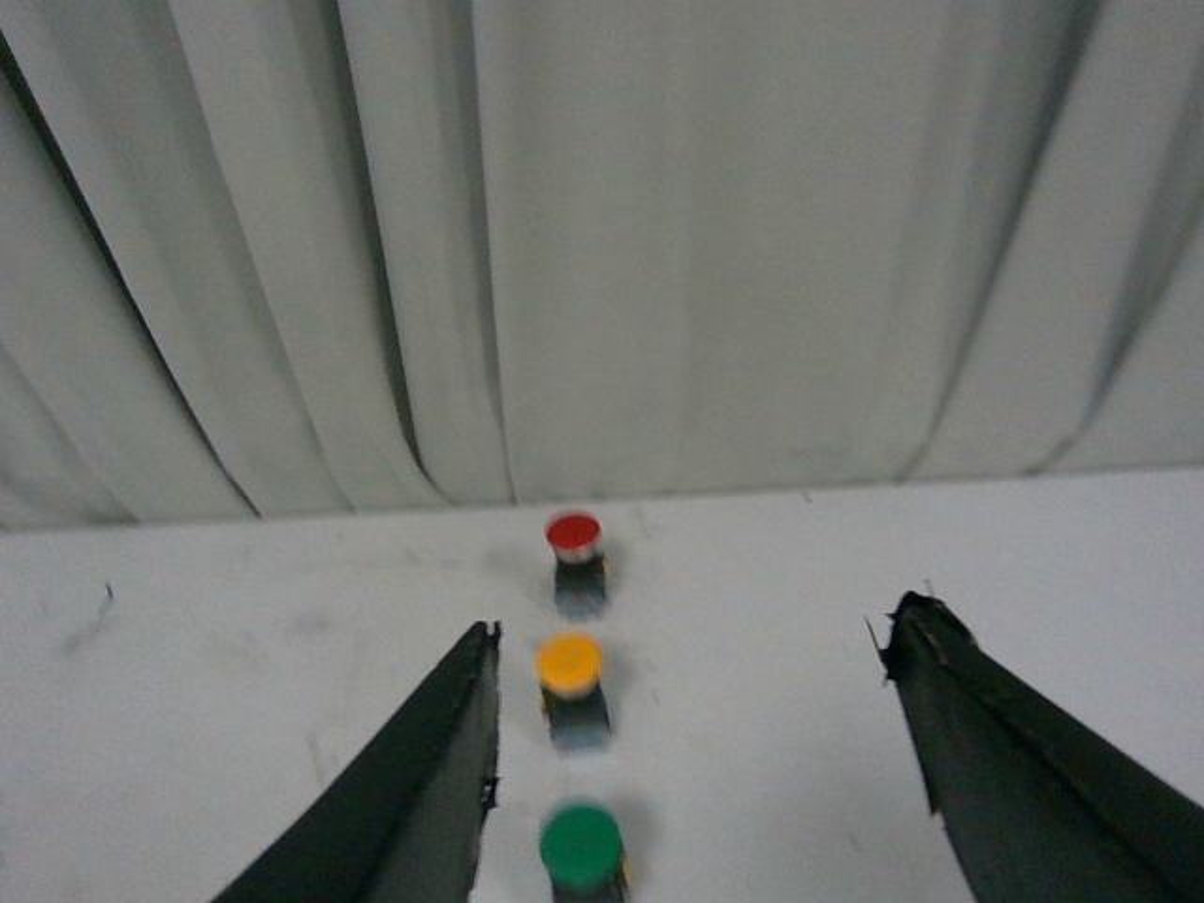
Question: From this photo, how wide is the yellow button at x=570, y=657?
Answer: 3.6cm

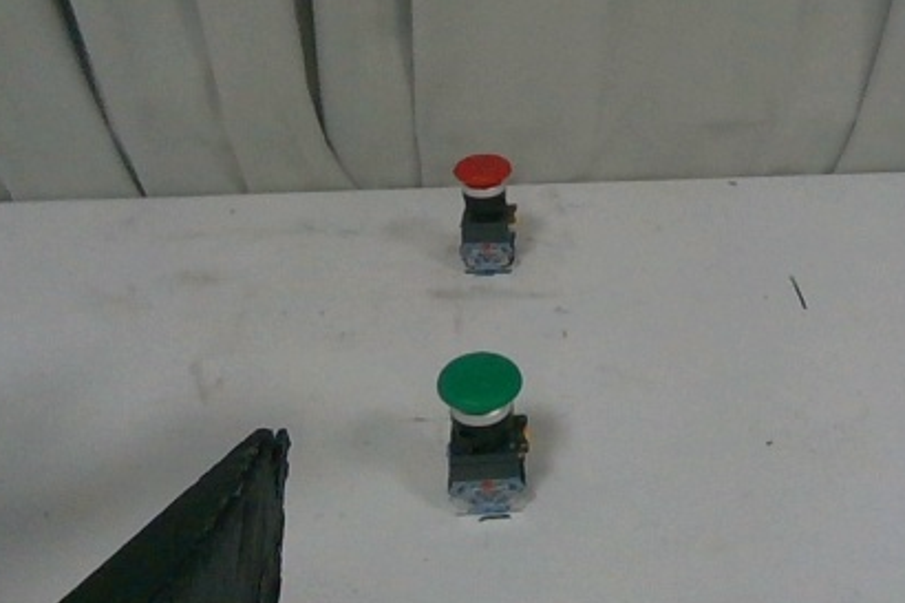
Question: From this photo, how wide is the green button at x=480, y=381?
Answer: 3.6cm

